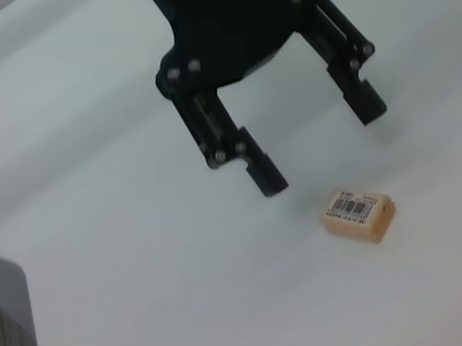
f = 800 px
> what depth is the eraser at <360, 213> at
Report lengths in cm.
40.0
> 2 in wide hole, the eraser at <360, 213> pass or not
Yes.
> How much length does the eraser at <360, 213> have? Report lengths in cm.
3.3
